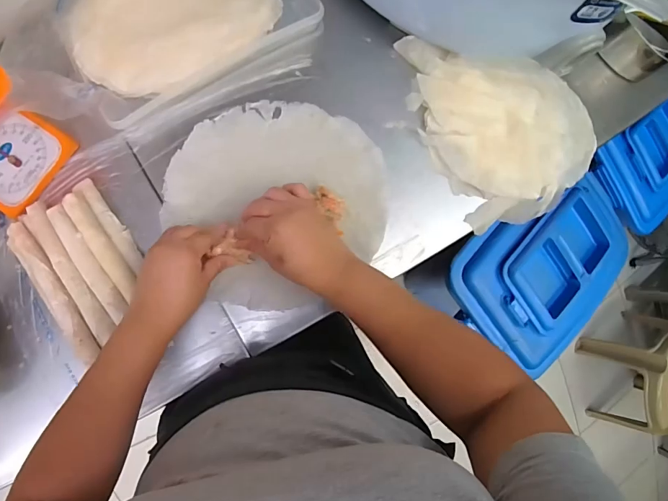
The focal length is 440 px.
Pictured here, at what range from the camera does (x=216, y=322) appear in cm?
48.8

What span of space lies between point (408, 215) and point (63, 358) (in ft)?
1.498

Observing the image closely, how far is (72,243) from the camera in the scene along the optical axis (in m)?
0.435

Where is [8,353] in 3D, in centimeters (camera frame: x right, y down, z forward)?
(-42.0, 12.7, 45.2)

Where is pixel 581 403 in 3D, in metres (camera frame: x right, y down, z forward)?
(0.977, 0.511, 1.415)

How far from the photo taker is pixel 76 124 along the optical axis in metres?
0.461

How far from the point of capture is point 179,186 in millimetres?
488

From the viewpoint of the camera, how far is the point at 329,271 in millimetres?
410

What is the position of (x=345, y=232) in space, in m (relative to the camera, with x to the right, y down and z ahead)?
(0.013, -0.020, 0.497)

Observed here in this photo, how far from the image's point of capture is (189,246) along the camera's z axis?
41.7cm

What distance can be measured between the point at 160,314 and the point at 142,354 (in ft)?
0.140

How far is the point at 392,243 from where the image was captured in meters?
0.507

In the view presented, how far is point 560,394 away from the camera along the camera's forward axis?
1.382 metres

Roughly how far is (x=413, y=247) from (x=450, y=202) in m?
0.073

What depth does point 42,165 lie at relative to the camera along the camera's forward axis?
0.450m
